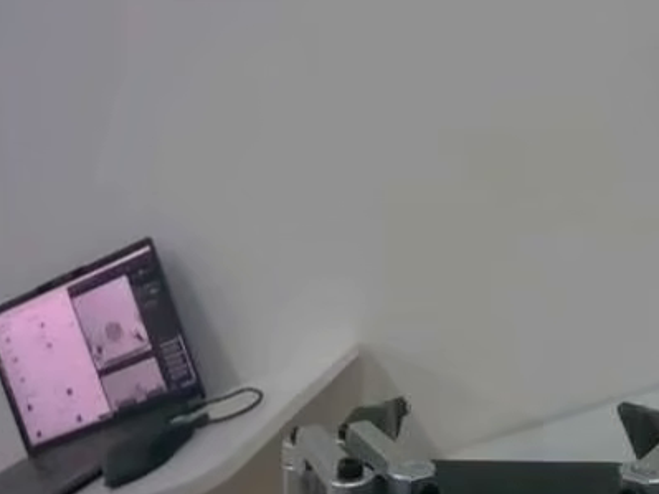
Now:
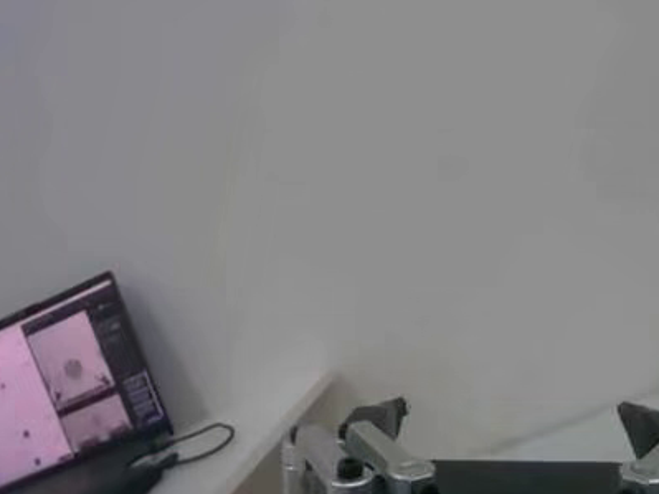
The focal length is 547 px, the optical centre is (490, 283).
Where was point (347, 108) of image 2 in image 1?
[383, 80]
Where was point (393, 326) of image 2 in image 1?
[421, 300]
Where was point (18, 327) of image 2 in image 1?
[65, 289]
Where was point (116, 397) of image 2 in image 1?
[153, 360]
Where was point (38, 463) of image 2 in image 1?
[80, 420]
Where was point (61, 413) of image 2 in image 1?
[102, 373]
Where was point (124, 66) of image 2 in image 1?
[169, 37]
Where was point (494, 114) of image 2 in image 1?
[529, 89]
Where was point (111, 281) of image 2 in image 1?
[150, 247]
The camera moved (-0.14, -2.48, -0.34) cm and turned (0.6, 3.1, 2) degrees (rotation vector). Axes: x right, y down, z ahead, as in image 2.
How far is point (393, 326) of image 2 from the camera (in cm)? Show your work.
Same point in image 1: (421, 300)
Lens distortion: small
Without the rotation = (421, 300) rotated by (-0.6, -3.1, -2) degrees = (391, 309)
Parallax in y = 309 - 326 = -17 px
Pixels from centre = 309 - 283 = 26 px
Depth = (focal length * move down - pixels from centre * move ahead) / parallax = (547 * (-2.48) - 26 * (-0.34)) / (-17) = (-1356.56 - (-8.84)) / (-17) = -1347.72 / (-17) = 79.3 cm
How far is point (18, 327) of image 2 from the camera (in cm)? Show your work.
Same point in image 1: (65, 289)
Lens distortion: small
Without the rotation = (65, 289) rotated by (-0.6, -3.1, -2) degrees = (16, 311)
Parallax in y = 311 - 327 = -16 px
Pixels from centre = 311 - 283 = 28 px
Depth = (focal length * move down - pixels from centre * move ahead) / parallax = (547 * (-2.48) - 28 * (-0.34)) / (-16) = (-1356.56 - (-9.52)) / (-16) = -1347.04 / (-16) = 84.2 cm
